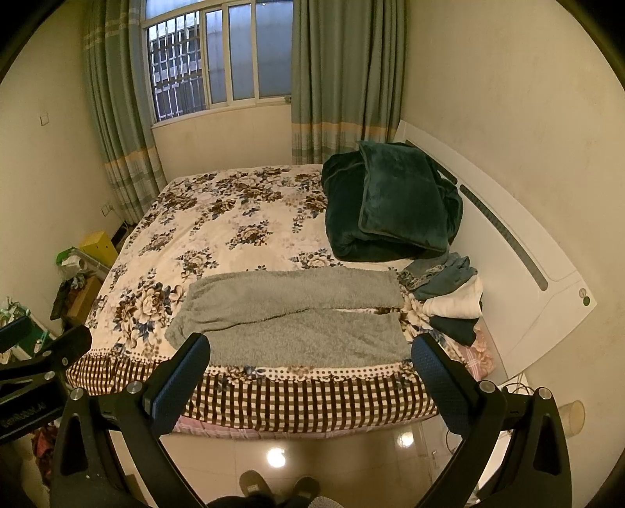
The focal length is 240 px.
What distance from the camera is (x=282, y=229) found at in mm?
1230

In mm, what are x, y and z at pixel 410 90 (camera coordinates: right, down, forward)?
(772, -1360, 1388)

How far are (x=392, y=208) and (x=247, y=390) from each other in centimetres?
86.0

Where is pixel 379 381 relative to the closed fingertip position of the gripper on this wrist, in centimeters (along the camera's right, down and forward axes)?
(22.0, 34.4, 56.9)

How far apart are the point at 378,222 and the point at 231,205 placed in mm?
915

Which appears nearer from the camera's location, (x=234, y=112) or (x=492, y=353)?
(x=492, y=353)

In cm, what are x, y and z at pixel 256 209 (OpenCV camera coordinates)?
(-32.1, -32.1, 134.8)

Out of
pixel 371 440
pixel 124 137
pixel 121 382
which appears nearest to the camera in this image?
pixel 121 382

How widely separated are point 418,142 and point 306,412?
1727 millimetres

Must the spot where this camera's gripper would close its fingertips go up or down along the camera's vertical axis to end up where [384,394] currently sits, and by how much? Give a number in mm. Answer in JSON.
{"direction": "down", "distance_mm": 380}

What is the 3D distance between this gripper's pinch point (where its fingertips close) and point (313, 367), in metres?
0.673

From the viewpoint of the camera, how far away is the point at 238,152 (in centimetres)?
190.6

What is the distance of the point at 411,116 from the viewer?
1.466 m

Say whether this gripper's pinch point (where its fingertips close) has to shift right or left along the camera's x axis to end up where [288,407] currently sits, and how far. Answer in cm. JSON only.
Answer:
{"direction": "left", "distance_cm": 7.4}

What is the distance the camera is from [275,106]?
1.655 m

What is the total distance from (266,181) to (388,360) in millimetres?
1376

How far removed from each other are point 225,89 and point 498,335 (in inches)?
100.63

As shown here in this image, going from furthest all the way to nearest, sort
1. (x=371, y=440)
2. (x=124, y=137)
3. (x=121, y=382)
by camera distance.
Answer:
(x=124, y=137) > (x=371, y=440) > (x=121, y=382)

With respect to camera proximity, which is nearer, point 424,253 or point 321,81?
point 424,253

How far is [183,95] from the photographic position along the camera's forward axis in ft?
5.163

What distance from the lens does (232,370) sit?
705 mm

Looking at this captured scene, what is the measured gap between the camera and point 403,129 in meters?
1.609

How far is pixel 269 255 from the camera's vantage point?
110.5cm

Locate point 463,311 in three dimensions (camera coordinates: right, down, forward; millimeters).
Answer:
(572, 177, 766)

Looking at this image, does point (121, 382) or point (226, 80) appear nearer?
point (121, 382)

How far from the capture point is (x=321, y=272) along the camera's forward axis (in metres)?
1.023

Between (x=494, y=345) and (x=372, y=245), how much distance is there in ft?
2.391
